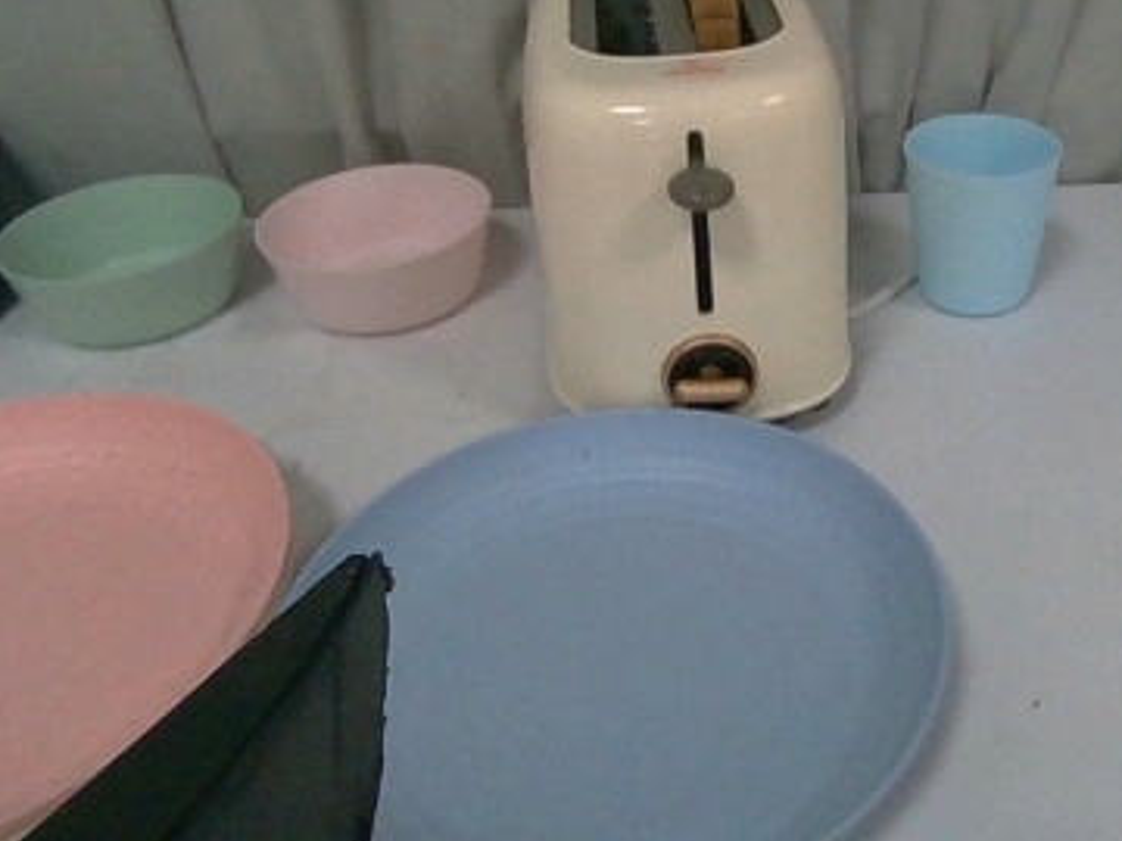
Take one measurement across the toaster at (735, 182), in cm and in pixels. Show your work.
Real span ≈ 12.5 cm
Endpoints: (532, 186), (847, 180)
Span in pixels = √((847 - 532)² + (186 - 180)²) = 315 px
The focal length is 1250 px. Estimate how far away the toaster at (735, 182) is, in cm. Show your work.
Depth = focal length × real span / span in pixels = 1250 × 12.5 / 315 = 49.6 cm
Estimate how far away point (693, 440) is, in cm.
51.0
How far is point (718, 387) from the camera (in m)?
0.508
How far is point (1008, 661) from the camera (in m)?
0.430
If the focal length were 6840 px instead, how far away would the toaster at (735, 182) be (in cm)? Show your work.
Depth = focal length × real span / span in pixels = 6840 × 12.5 / 315 = 271.4 cm
